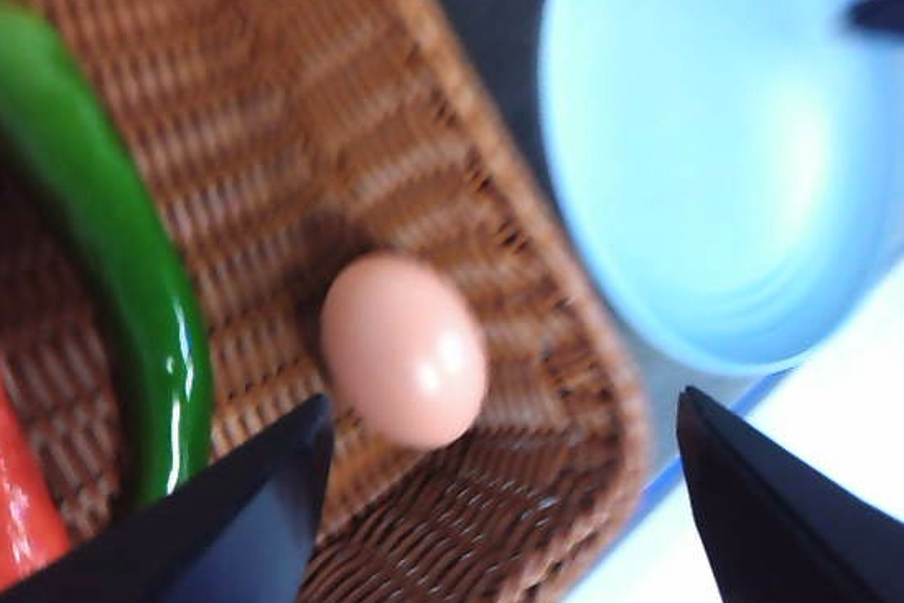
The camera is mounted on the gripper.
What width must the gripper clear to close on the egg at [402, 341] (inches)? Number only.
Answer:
2.3
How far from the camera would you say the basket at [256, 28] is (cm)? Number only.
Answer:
24.6
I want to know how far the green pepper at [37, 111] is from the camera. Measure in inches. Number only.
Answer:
7.1
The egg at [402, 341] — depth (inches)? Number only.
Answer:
8.2
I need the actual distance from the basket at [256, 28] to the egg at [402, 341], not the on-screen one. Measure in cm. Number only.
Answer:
11.6
